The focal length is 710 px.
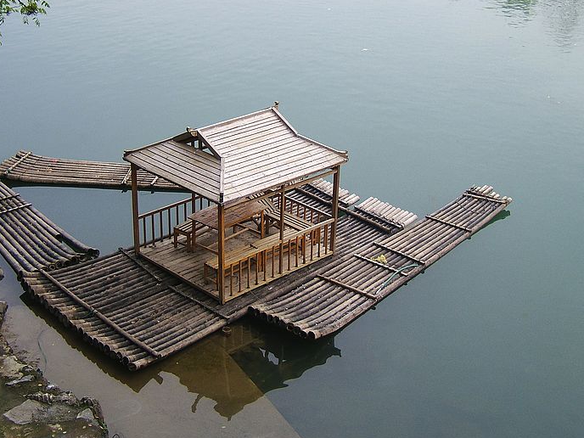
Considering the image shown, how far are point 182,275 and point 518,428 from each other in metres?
6.66

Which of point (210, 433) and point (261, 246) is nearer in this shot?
point (210, 433)

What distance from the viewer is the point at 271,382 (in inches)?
478

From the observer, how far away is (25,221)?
16087 mm

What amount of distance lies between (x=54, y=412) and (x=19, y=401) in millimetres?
568

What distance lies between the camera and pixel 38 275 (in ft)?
45.5

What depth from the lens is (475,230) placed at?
16420 millimetres

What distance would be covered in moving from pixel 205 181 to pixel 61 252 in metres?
4.06

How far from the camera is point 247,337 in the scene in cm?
1295

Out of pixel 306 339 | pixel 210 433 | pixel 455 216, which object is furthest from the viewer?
pixel 455 216

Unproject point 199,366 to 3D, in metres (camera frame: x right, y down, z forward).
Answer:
(-1.59, 2.52, 12.25)

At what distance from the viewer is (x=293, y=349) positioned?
42.2ft

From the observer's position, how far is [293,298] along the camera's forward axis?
44.2 ft

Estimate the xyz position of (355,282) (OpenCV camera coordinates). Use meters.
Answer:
(1.26, 1.26, 14.13)

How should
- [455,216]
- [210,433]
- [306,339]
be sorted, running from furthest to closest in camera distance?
[455,216] → [306,339] → [210,433]

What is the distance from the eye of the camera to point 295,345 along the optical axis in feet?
42.4

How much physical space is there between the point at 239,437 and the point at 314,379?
6.40ft

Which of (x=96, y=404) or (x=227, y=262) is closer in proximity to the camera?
(x=96, y=404)

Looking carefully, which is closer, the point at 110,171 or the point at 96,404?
the point at 96,404

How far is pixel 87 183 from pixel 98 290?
5.40 metres

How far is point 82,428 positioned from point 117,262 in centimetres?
459

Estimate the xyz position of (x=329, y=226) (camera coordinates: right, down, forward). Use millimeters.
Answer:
(870, 166, 16280)

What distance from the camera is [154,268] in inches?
560
